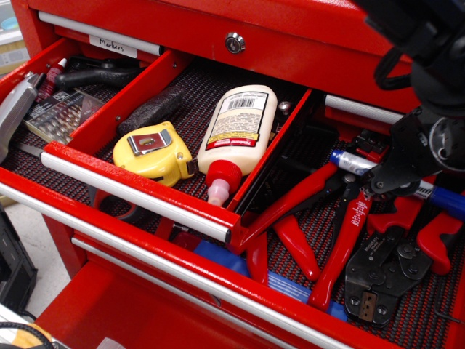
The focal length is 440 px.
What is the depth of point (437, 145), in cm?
29.7
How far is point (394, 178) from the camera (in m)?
0.339
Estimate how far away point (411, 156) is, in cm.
33.5
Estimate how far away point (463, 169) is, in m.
0.295
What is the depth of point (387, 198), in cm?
35.1
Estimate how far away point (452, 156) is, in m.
0.282
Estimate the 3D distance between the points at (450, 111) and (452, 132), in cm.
11.1
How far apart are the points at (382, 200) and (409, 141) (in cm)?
5.7
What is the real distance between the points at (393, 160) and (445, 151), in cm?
5.3
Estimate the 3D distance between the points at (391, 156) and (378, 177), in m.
0.019
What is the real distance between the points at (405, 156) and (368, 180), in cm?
3.7
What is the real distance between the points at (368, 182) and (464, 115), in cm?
19.1
